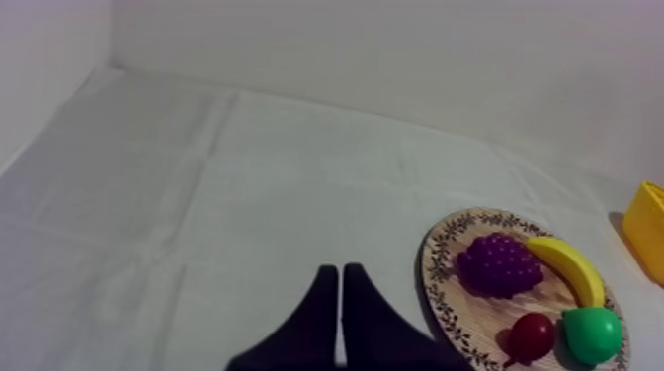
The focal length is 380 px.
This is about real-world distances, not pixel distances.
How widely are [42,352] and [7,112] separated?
1.014ft

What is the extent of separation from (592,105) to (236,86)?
30.19 inches

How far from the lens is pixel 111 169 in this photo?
15.92 inches

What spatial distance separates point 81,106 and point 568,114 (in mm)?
945

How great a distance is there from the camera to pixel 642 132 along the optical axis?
0.749m

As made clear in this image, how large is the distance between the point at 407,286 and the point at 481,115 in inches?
18.16

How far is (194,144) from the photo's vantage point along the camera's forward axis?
1.595 feet

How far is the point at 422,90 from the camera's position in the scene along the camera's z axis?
0.676m

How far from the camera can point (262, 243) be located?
0.382 m

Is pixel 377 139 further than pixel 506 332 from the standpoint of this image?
Yes

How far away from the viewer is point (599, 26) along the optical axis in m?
0.610

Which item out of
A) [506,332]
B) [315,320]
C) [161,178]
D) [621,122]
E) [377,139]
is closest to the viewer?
[315,320]

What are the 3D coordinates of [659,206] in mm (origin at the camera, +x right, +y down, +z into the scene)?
(624, 34, 527)

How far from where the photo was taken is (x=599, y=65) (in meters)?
0.655

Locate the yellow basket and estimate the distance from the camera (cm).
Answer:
(648, 227), 54.5 cm

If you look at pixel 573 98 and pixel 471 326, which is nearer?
pixel 471 326

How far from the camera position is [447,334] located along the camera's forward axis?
1.087 feet

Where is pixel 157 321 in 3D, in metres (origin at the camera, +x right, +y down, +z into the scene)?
(-0.142, 0.108, 0.275)
